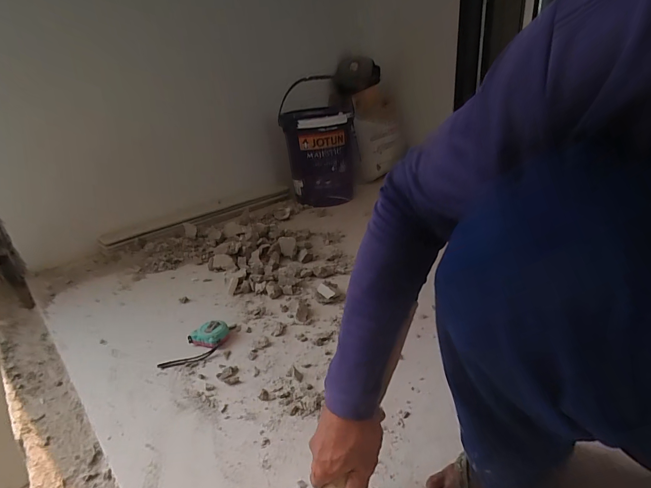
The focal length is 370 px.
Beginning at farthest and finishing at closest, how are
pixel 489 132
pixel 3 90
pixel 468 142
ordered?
pixel 3 90 > pixel 468 142 > pixel 489 132

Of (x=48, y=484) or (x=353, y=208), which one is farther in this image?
(x=353, y=208)

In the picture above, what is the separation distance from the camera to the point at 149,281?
106.4 cm

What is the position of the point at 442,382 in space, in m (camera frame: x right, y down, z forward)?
(0.207, 0.245, 0.648)

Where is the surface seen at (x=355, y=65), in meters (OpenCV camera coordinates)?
(0.152, -0.899, 1.846)

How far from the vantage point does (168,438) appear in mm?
582

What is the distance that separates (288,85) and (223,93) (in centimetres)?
36.1

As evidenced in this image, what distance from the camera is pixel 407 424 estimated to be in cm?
57.7

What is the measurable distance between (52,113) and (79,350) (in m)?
0.667

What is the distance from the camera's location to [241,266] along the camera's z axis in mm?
1067

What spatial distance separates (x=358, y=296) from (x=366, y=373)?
83mm

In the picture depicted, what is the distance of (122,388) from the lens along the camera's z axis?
688 millimetres

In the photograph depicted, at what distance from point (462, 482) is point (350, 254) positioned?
0.744m

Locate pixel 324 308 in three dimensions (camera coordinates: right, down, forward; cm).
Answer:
(-0.2, 15.4, 87.6)

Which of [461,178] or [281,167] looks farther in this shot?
[281,167]

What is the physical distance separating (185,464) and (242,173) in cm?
122.6

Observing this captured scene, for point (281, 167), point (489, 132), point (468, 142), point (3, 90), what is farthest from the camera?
point (281, 167)

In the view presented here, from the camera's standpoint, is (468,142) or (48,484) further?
(48,484)

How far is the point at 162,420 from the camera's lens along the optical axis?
61.7cm

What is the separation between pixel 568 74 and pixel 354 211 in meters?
1.282

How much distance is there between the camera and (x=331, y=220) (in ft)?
4.664

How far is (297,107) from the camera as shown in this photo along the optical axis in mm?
1636

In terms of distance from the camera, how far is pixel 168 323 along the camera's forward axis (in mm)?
877
